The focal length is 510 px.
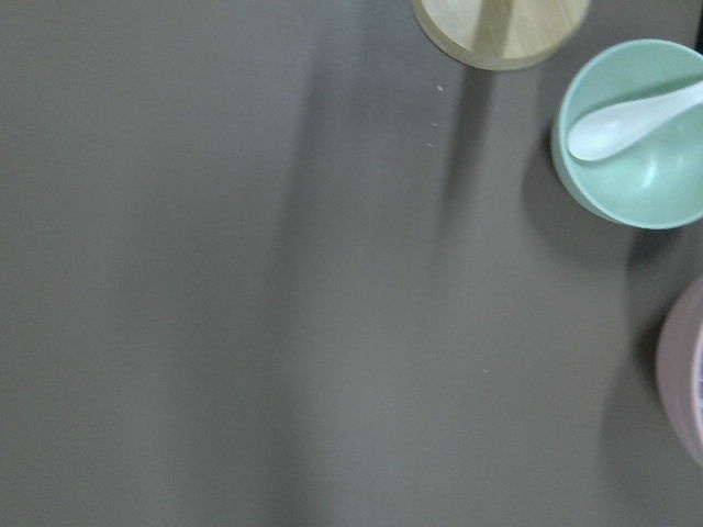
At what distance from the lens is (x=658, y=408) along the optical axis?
39.9 cm

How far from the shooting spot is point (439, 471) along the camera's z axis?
1.276 ft

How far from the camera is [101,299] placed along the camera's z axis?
15.10 inches

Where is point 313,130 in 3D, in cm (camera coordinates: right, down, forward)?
(-3.1, -10.3, 39.8)

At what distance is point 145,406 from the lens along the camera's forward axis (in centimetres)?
38.1

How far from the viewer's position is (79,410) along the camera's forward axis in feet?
1.243

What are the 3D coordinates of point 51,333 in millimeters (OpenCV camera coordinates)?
(-227, 54, 381)

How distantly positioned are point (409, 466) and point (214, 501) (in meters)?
0.148

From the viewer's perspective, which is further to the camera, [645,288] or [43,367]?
[645,288]

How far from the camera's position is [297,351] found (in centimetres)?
38.8

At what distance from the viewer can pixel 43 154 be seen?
0.387 m

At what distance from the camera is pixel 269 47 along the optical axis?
0.399 m

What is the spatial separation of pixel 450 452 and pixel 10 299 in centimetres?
35.3

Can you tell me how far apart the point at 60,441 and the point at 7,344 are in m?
0.084

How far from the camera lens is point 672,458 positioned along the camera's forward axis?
0.398 m

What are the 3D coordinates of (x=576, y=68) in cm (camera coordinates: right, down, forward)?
(18.0, -15.6, 41.0)

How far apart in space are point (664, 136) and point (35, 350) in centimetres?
50.3

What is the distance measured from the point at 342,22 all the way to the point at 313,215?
0.156 meters

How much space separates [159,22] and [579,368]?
0.426 metres
